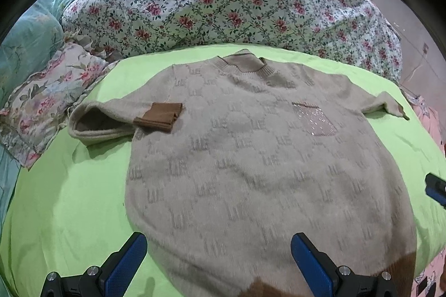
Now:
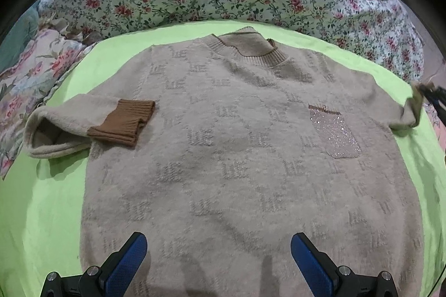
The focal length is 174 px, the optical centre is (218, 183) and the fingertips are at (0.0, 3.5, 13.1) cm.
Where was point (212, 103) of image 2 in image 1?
[223, 103]
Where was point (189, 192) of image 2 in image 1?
[213, 156]
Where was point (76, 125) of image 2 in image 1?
[124, 114]
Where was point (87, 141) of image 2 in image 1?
[129, 129]
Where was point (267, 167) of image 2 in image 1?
[265, 140]
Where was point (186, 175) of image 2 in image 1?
[211, 145]
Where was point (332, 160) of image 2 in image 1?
[312, 136]
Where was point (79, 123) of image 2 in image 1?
[126, 113]
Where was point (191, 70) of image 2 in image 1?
[205, 83]
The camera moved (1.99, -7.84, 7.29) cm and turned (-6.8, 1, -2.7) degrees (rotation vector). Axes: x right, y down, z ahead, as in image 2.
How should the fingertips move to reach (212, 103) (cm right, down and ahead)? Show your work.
In image 1: (223, 103)
Lens distortion: too large to triangulate
Estimated depth ≈ 20.3 cm
Right of the camera ≈ -0.9 cm
Down from the camera ≈ -10.1 cm
Offset = (right, down, depth) − fingertips = (-0.9, -10.1, 20.3) − (0.0, 3.5, 13.1) = (-0.9, -13.6, 7.2) cm
Would the fingertips close on that exact spot? no
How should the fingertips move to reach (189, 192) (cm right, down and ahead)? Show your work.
In image 1: (213, 156)
Lens distortion: small
With the camera's turn undone = (213, 156) rotated by (6.8, -1, 2.7) degrees = (212, 134)
Shift in y = 134 − 192 = -58 px
Pixels from centre = 134 − 183 = -49 px
Depth = (focal length × move down − pixels from centre × move ahead) / shift = (174 × (-7.84) − (-49) × 7.29) / (-58) = (-1364.16 − (-357.21)) / (-58) = -1006.95 / (-58) = 17.4 cm
Right of the camera = (x − centre x) × depth / focal length = (189 − 218) × 17.4 / 174 = -2.9 cm
Down from the camera = (y − centre y) × depth / focal length = (192 − 183) × 17.4 / 174 = 0.9 cm
Offset = (right, down, depth) − fingertips = (-2.9, 0.9, 17.4) − (0.0, 3.5, 13.1) = (-2.9, -2.6, 4.3) cm
Would the fingertips close on that exact spot? no
